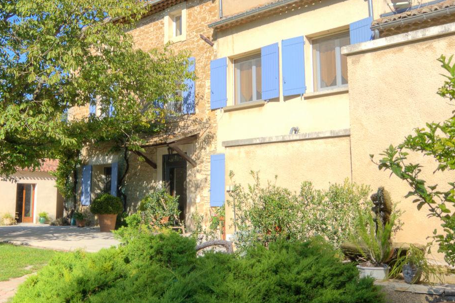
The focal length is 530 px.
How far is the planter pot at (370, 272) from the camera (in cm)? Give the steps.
Edges: (356, 268), (388, 269)
Physical span: about 31.9 cm
Apparent span = sqrt((388 - 356)^2 + (269 - 268)^2) = 32 px
Distance = focal length * physical span / apparent span = 530 * 31.9 / 32 = 528.3 cm
